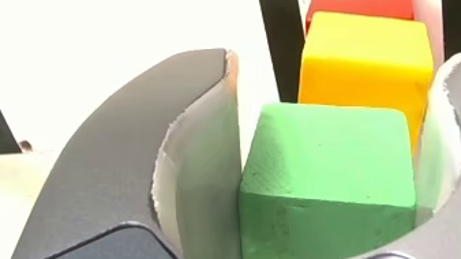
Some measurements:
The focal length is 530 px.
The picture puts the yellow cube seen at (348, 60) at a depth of 0.17 metres.
